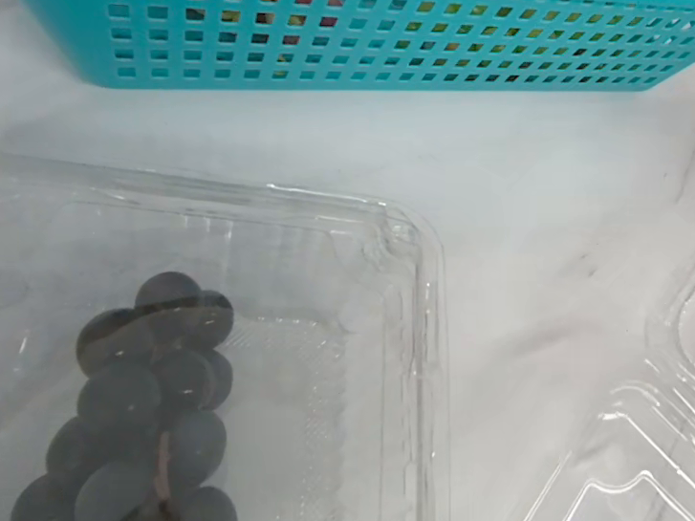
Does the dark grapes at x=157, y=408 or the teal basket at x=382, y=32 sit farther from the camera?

the teal basket

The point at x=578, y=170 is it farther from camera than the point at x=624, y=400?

yep

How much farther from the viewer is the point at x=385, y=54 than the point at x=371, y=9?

0.034 m

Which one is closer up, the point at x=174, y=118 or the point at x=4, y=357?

the point at x=4, y=357

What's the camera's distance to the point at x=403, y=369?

0.244 m

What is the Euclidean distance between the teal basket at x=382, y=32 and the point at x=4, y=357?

0.152 m

